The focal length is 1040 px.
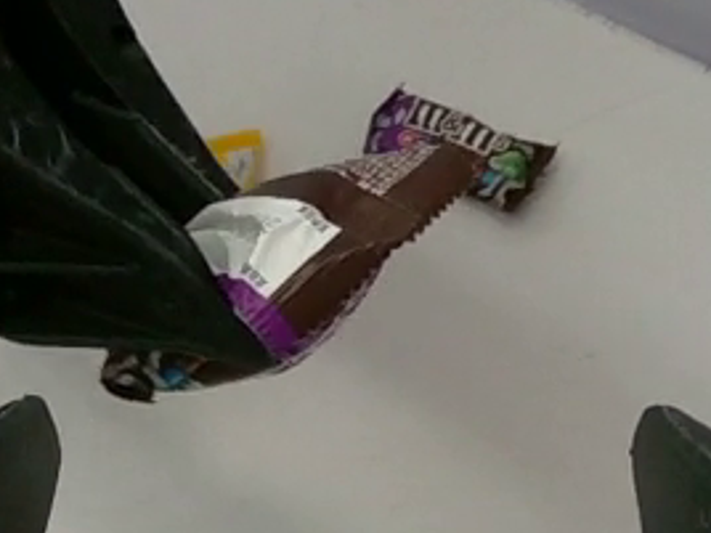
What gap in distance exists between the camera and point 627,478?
0.54 m

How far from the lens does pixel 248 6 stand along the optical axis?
0.82 meters

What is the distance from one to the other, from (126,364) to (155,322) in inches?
1.18

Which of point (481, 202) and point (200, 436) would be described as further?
point (481, 202)

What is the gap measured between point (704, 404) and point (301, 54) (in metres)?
0.40

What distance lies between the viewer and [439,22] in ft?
2.51

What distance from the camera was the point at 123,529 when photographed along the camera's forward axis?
0.59 meters

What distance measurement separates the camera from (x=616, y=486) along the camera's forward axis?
1.777 ft

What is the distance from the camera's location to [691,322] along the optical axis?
0.58 meters

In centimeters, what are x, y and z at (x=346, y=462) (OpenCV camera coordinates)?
(-0.5, 11.1, 58.5)

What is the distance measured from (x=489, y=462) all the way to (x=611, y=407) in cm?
7.4

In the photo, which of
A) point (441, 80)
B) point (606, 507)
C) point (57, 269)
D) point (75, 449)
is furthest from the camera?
point (441, 80)

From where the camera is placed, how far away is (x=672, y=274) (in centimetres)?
60.5

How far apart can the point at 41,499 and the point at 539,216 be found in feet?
1.76

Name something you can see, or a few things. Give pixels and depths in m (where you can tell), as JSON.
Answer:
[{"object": "held bar", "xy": [295, 255], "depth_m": 0.206}, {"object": "small yellow packet", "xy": [234, 149]}]

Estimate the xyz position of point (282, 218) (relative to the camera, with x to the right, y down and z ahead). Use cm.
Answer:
(-1.4, -0.9, 21.0)

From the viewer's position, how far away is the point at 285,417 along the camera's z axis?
0.61 meters

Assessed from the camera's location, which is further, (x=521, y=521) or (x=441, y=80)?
(x=441, y=80)
